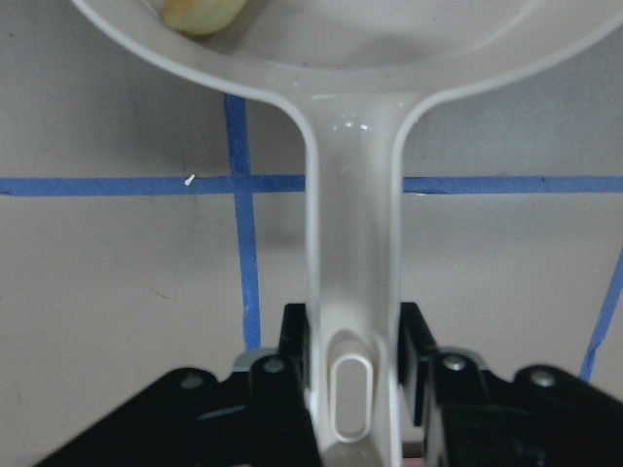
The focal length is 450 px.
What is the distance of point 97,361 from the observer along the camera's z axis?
0.914 feet

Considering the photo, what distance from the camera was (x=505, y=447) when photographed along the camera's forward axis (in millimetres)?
78

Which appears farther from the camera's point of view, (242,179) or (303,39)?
(242,179)

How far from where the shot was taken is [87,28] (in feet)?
0.704

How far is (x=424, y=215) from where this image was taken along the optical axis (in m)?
0.259

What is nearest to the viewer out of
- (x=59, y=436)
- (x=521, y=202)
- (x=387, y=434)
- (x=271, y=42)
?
(x=387, y=434)

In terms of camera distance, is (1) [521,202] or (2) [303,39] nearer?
(2) [303,39]

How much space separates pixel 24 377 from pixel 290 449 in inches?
10.70

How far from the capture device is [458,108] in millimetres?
240

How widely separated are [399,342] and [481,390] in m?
0.047

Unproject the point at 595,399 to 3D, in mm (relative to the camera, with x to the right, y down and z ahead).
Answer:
(58, 35, 93)

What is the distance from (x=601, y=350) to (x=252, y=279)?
237 mm

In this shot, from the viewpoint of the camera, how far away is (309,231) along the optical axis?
0.154m

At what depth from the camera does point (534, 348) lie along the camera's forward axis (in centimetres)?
29.5

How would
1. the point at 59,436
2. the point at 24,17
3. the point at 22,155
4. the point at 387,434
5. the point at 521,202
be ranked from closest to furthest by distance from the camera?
1. the point at 387,434
2. the point at 24,17
3. the point at 22,155
4. the point at 521,202
5. the point at 59,436

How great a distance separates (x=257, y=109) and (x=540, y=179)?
0.536 feet

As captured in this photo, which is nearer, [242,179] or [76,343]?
[242,179]

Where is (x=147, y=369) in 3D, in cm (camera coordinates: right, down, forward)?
(-10.6, 8.6, 28.3)

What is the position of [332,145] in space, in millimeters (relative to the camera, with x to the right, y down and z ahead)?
(6, -30, 156)

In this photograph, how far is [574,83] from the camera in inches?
9.42

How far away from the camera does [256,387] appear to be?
9.8 centimetres

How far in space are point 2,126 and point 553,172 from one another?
0.296 meters
